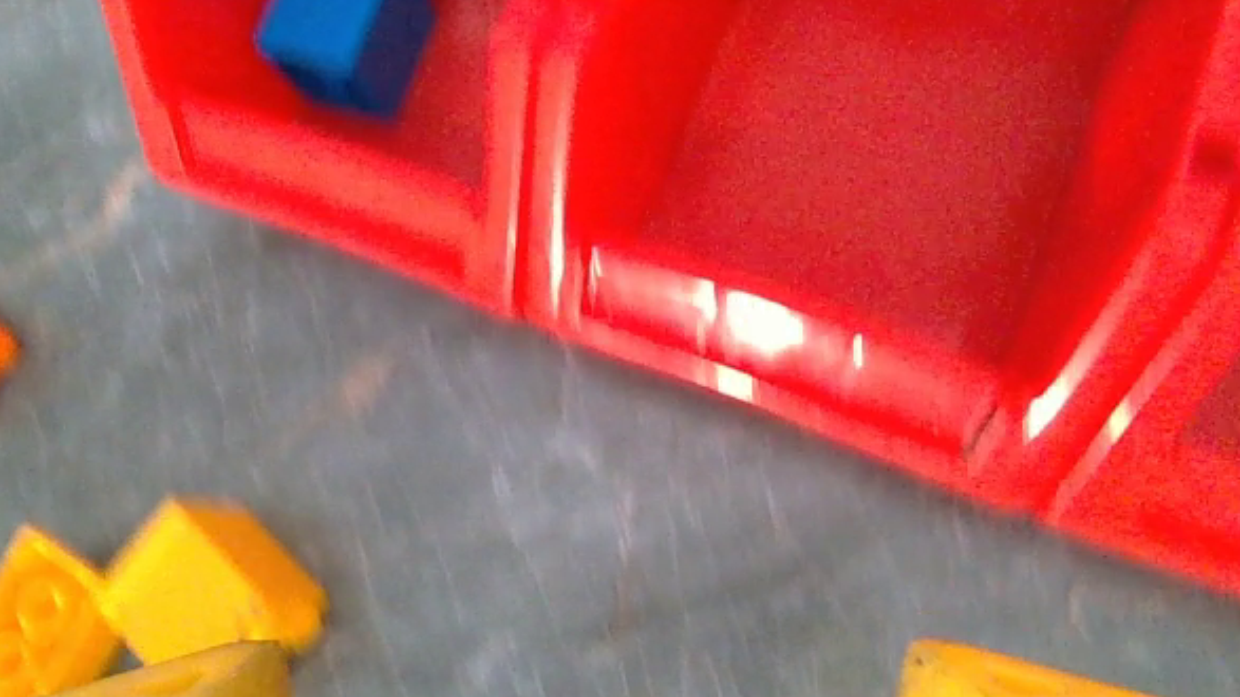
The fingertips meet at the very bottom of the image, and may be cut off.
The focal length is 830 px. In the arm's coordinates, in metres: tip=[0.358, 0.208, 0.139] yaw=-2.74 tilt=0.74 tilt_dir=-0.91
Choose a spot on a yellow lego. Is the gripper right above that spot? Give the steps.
Yellow lego: pixel (199, 579)
Where the gripper would land: (701, 630)
Gap right in the picture ≈ -0.119 m
Gap up in the picture ≈ 0.012 m
Picture right, in the arm's axes = (cos(yaw), sin(yaw)) = (cos(-2.74), sin(-2.74)) = (-0.920, -0.391)
Picture up, in the arm's axes = (-sin(yaw), cos(yaw)) = (0.391, -0.920)
Move = gap right × picture right + gap up × picture up = -0.119 × (-0.920, -0.391) + 0.012 × (0.391, -0.920) = (0.114, 0.035) m
Target = tip + move = (0.358, 0.208) + (0.114, 0.035) = (0.472, 0.243) m
Length of the move = √(0.114² + 0.035²) = 0.119 m
Lined up (within 0.02 m)? 0.119 ≥ 0.02, so no
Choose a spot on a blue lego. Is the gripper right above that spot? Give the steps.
Blue lego: pixel (345, 28)
Where the gripper would land: (701, 630)
Gap right in the picture ≈ -0.088 m
Gap up in the picture ≈ 0.158 m
Picture right, in the arm's axes = (cos(yaw), sin(yaw)) = (cos(-2.74), sin(-2.74)) = (-0.920, -0.391)
Picture up, in the arm's axes = (-sin(yaw), cos(yaw)) = (0.391, -0.920)
Move = gap right × picture right + gap up × picture up = -0.088 × (-0.920, -0.391) + 0.158 × (0.391, -0.920) = (0.143, -0.111) m
Target = tip + move = (0.358, 0.208) + (0.143, -0.111) = (0.501, 0.097) m
Length of the move = √(0.143² + (-0.111)²) = 0.181 m
Lined up (within 0.02 m)? 0.181 ≥ 0.02, so no
